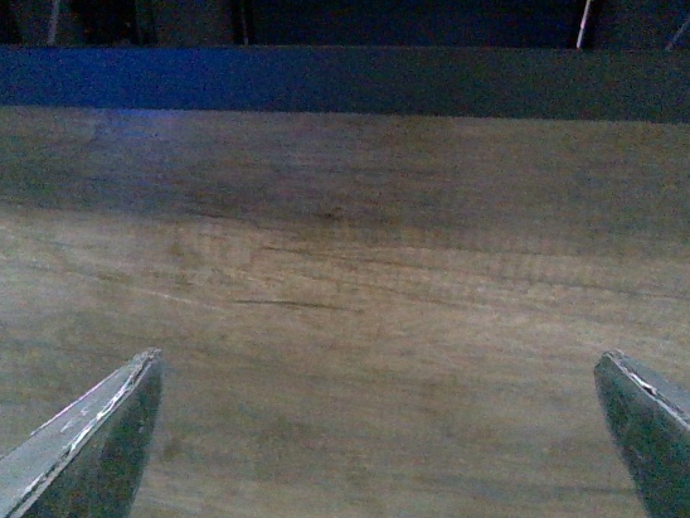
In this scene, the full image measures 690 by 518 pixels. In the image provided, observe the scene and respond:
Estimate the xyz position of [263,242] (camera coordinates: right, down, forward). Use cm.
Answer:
(-4.6, -0.9, 28.5)

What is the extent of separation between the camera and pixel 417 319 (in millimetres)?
298

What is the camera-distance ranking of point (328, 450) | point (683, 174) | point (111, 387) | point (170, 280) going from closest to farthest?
point (111, 387) → point (683, 174) → point (170, 280) → point (328, 450)

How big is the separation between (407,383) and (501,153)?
0.16 m

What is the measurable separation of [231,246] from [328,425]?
149 millimetres

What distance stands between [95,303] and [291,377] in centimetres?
13.6

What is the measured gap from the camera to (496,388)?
0.32m

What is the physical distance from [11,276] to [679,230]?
391 millimetres

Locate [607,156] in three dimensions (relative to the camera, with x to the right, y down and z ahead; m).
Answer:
(0.127, -0.050, 0.244)

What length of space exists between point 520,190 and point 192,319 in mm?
209

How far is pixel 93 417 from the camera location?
3.00 inches

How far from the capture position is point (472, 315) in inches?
11.53

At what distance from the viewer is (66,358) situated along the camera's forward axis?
1.134 ft

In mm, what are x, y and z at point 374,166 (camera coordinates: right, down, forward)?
(15, -47, 257)

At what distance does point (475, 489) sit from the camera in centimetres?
36.8

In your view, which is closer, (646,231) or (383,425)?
(646,231)

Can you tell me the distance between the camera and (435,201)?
262mm

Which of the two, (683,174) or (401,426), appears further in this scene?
(401,426)

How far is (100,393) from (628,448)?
9.4cm

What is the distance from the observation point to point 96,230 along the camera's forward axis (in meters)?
0.29

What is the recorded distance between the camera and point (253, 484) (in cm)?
39.3

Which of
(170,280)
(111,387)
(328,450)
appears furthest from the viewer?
(328,450)

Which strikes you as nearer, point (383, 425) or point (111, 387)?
point (111, 387)
